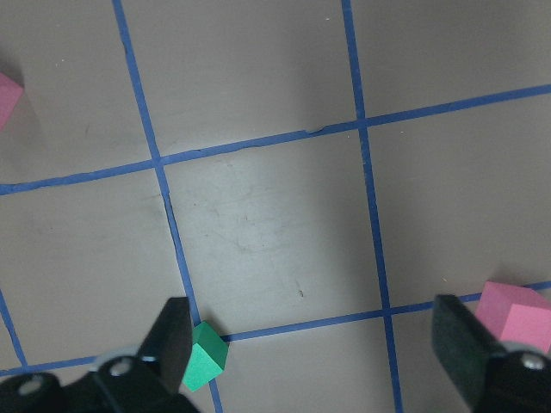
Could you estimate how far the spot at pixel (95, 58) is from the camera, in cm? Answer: 44.3 centimetres
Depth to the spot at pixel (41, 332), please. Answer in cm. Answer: 52.0 centimetres
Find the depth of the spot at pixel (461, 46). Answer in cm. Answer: 43.7 centimetres
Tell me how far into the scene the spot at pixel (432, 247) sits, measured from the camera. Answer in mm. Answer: 491 millimetres
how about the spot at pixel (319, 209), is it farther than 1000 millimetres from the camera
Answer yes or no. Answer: no
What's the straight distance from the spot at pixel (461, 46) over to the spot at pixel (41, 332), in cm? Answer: 61.5 centimetres
